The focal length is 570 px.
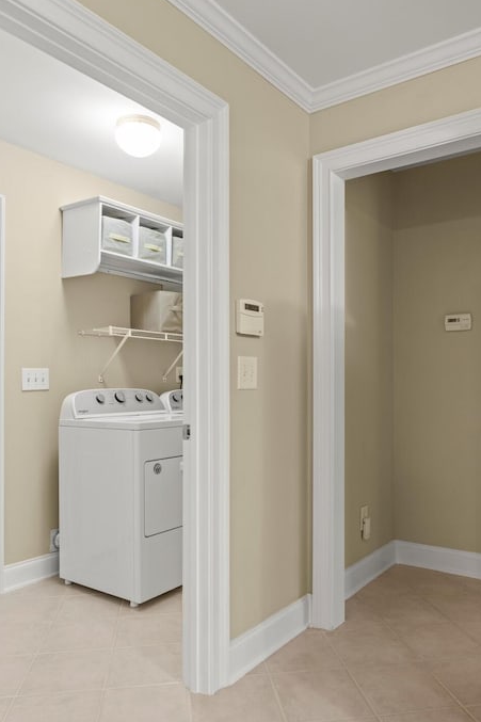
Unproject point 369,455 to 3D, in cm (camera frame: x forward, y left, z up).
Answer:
(319, -72, -53)

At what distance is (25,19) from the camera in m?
1.49

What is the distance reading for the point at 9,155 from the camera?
3.18m

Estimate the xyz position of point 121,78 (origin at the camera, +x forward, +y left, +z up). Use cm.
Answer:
(176, 36, 85)

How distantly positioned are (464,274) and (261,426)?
1.73 metres

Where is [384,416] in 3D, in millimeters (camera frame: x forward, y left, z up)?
(3383, -855, -332)

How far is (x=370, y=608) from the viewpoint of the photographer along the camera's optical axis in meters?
2.75

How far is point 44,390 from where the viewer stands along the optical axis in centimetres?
333

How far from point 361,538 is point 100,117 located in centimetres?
255

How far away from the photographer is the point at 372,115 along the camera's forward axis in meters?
2.48

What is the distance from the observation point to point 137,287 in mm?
3967

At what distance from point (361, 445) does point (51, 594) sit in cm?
183

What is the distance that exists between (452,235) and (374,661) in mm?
2334

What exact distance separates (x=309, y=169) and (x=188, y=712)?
2243 millimetres

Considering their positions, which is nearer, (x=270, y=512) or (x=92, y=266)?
(x=270, y=512)

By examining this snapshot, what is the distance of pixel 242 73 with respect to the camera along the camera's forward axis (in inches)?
88.3

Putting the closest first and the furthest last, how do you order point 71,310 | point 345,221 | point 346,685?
point 346,685, point 345,221, point 71,310

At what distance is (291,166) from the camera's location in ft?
8.29

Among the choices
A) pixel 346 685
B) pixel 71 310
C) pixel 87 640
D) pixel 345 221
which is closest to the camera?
pixel 346 685

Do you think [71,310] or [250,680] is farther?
[71,310]

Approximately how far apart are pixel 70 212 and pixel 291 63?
164cm

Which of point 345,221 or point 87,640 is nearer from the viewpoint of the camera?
point 87,640

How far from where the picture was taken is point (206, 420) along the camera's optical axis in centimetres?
202
